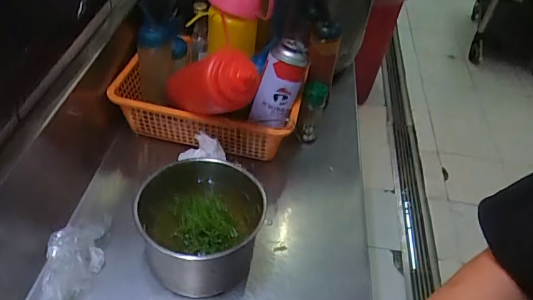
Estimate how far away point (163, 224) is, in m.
0.503
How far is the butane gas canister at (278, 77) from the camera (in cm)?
67.1
